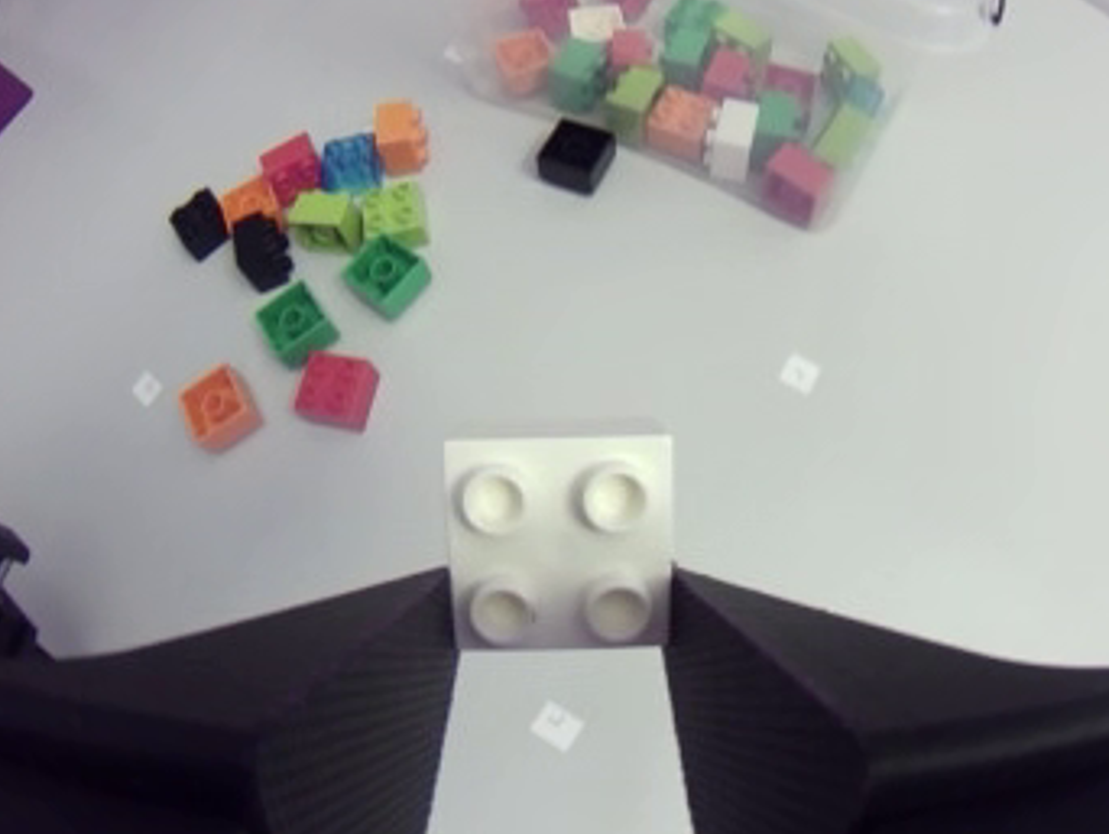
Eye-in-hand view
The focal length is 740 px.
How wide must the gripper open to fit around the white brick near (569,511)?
3.0 centimetres
